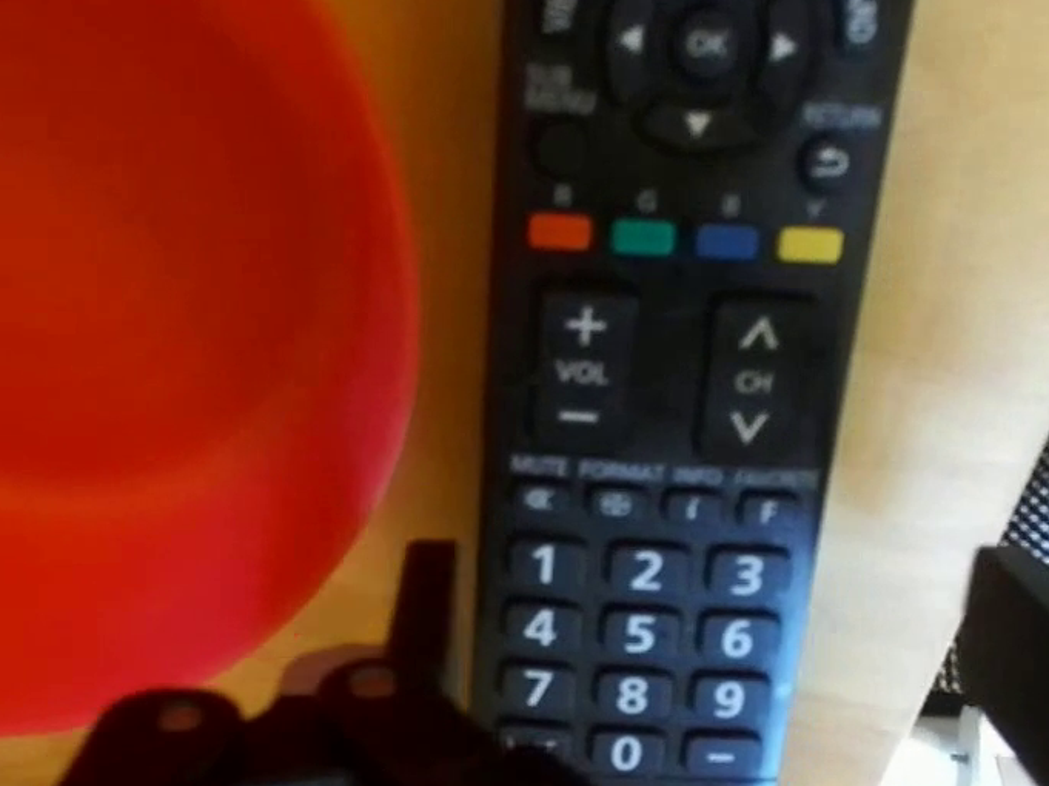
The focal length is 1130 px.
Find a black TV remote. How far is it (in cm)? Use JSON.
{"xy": [707, 36], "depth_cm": 13.4}
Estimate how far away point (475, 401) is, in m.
0.177
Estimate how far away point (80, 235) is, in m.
0.168
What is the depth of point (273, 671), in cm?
19.6
